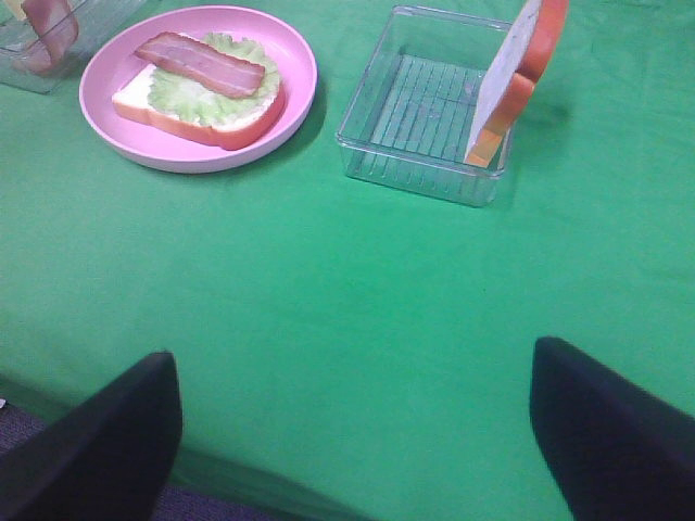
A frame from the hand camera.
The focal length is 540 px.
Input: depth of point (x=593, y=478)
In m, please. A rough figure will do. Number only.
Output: 0.10
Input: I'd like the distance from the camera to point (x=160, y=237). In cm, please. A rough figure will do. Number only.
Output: 41
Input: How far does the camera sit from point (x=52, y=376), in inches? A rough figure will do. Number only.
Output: 14
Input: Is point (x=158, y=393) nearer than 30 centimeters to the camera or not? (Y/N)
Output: Y.
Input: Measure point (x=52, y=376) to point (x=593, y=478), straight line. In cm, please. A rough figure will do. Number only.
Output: 35
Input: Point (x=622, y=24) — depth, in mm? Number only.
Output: 582
